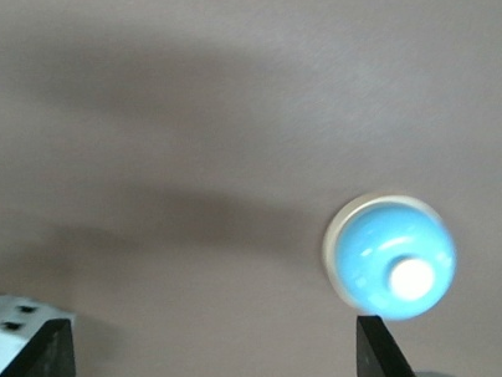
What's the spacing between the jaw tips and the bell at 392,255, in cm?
10.0 cm.
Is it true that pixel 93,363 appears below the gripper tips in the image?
Yes.
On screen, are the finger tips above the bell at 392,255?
No.
